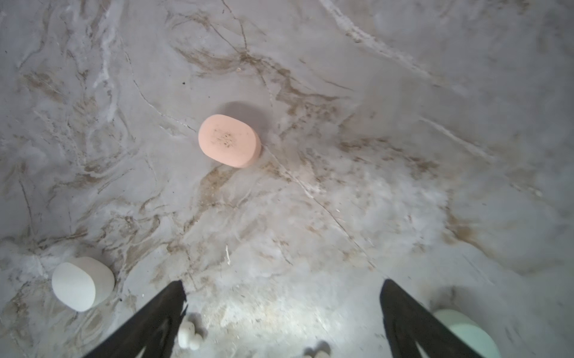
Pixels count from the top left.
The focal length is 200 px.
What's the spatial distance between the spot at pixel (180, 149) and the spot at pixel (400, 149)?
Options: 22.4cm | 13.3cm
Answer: 22.4cm
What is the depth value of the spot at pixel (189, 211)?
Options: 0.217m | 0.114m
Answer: 0.217m
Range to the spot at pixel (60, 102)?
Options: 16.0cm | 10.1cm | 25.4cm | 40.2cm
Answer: 25.4cm
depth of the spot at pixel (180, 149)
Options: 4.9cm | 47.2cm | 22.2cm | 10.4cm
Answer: 22.2cm
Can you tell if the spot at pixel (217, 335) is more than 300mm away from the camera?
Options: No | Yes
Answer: No
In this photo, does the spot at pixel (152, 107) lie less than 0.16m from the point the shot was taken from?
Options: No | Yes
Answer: No
